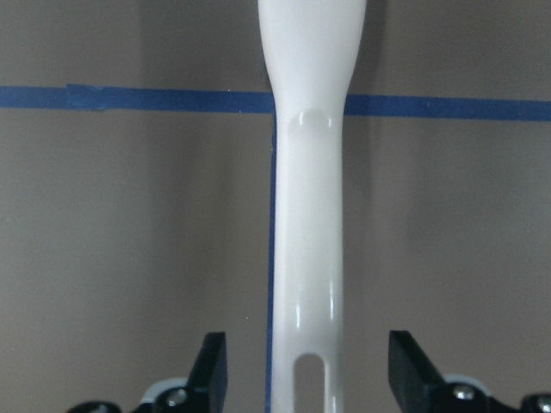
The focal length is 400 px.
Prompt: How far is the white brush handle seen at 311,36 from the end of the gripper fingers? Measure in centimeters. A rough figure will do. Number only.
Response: 12

